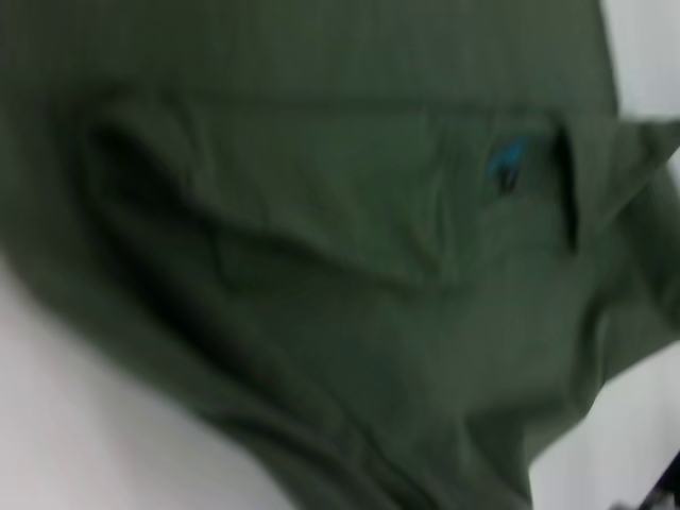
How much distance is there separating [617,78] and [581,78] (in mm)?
81

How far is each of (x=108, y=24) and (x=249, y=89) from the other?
2.27 inches

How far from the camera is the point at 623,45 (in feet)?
1.81

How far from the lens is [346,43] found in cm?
29.0

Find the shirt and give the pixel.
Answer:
(320, 267)

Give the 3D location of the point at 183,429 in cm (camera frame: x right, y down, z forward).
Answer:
(-4.8, 5.5, 21.0)

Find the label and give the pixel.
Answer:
(509, 162)

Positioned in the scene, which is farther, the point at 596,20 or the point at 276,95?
the point at 596,20

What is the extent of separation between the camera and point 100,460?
0.19 m

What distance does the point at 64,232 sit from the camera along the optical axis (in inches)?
7.50

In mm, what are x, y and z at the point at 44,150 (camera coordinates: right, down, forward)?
(-83, -31, 189)

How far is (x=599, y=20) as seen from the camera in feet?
1.65

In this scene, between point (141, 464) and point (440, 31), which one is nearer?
point (141, 464)

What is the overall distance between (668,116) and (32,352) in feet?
2.07

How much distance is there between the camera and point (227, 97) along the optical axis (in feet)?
0.78

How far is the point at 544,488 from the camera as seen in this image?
389 millimetres

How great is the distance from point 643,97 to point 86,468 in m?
0.57

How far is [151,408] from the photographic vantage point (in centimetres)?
20.2

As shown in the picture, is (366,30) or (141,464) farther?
(366,30)
